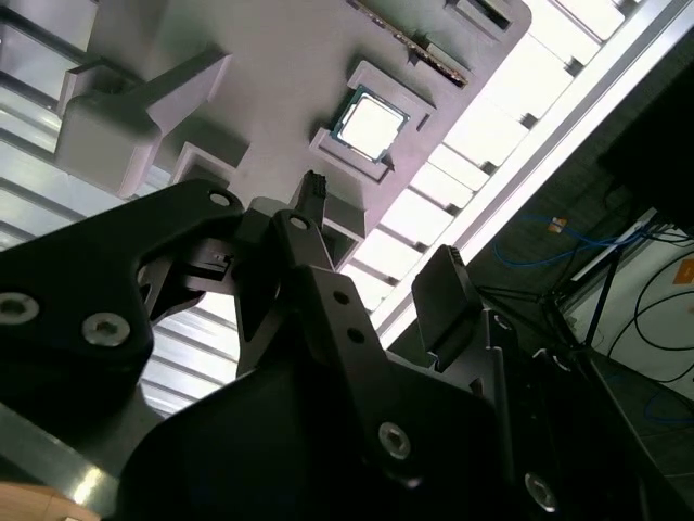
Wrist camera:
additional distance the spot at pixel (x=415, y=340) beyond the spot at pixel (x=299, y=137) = 51.9 inches.
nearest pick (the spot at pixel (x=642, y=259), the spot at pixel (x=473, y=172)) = The spot at pixel (x=473, y=172).
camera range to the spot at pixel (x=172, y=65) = 10.4 inches.
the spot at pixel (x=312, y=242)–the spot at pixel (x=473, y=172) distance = 9.1 inches.
